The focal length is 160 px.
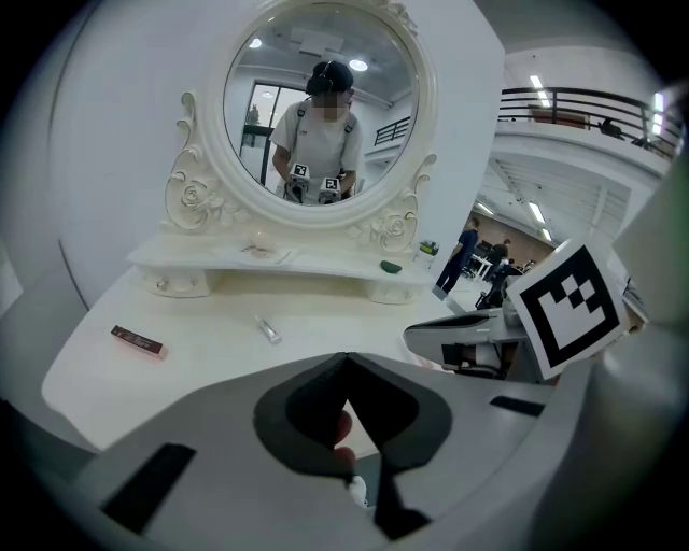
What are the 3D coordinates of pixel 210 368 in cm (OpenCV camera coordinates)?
(-19.0, 13.4, 17.4)

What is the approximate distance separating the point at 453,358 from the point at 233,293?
1.288 ft

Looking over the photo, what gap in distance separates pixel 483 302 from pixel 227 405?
299.5 centimetres

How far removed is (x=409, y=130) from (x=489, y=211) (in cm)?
546.5

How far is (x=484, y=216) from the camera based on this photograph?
380.0cm

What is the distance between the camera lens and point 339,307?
0.373 meters

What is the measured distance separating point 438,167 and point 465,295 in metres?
3.479

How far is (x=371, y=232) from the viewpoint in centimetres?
43.4

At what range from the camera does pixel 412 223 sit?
1.451 ft

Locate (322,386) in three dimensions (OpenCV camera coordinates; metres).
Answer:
(-0.012, 0.060, 0.077)

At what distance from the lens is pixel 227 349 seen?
210 millimetres

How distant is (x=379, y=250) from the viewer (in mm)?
467

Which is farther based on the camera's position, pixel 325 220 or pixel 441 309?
pixel 441 309

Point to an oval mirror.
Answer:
[321, 96]

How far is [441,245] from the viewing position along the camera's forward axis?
58.5 cm

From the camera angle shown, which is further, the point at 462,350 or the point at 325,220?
the point at 325,220

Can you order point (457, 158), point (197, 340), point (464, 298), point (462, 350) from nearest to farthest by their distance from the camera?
point (462, 350), point (197, 340), point (457, 158), point (464, 298)

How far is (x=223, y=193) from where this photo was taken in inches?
11.05
